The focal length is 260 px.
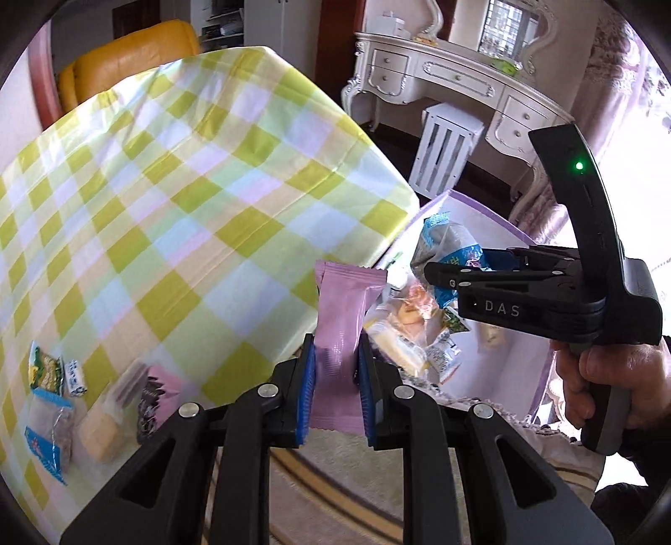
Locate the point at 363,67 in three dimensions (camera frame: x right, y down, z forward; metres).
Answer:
(0.146, -1.153, 1.055)

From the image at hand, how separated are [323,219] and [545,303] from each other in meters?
0.230

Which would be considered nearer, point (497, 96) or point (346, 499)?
point (346, 499)

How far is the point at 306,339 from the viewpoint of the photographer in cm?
11.2

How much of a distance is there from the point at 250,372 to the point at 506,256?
22.5 centimetres

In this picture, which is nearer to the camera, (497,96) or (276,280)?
(276,280)

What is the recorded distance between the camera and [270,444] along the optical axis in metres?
0.063

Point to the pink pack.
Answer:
(342, 322)

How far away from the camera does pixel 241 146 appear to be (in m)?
0.329

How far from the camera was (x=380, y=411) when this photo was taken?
0.071m

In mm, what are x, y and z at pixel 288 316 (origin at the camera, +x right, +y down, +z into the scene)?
(-40, 31, 210)

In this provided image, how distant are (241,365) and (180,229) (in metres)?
0.176

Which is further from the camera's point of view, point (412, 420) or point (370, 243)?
point (370, 243)

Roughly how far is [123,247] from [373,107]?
1884 mm

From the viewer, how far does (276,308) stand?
212 mm

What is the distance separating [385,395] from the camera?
78 millimetres

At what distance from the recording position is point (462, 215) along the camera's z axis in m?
0.401

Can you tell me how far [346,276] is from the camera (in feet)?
0.423
